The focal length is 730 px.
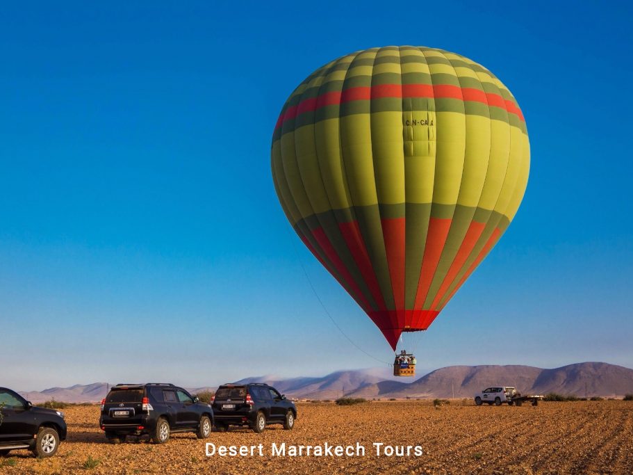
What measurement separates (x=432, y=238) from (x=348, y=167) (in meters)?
5.26

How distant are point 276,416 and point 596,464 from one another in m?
14.0

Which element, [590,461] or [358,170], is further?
[358,170]

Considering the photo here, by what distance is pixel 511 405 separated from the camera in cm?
5730

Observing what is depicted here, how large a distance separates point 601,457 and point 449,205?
56.4 feet

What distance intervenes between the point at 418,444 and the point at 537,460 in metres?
4.86

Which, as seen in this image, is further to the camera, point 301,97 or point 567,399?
point 567,399

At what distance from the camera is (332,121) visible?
3568 cm

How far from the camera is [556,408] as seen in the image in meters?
51.1

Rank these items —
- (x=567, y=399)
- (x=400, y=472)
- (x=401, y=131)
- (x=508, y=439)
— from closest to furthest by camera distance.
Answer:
(x=400, y=472) < (x=508, y=439) < (x=401, y=131) < (x=567, y=399)

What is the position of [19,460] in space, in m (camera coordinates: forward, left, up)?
(19.06, 7.67, -5.74)

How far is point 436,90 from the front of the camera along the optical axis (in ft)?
116

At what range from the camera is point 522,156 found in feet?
124

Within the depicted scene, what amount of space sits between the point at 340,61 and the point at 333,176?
746cm

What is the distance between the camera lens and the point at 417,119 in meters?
34.5

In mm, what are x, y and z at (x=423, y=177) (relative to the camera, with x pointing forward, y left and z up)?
(34456, -5036, 2813)

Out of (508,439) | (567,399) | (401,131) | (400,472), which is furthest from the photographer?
(567,399)

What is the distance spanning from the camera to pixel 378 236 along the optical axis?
3527cm

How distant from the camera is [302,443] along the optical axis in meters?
23.7

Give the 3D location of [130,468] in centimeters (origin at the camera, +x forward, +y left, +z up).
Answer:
(1740, 438, -544)

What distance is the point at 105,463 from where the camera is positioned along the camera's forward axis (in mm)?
18303

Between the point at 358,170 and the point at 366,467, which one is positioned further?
the point at 358,170

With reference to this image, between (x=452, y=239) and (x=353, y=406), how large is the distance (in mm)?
28265
